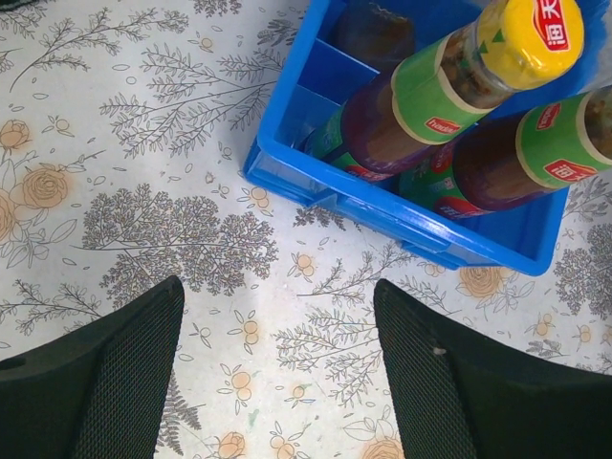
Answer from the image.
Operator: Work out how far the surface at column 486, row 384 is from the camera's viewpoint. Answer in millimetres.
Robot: 71 mm
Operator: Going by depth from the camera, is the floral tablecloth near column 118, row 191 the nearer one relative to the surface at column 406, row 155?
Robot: No
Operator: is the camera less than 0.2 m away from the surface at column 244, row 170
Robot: No
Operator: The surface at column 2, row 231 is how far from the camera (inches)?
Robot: 10 in
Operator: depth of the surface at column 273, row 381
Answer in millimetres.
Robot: 288 mm
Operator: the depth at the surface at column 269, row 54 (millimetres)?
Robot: 313 mm
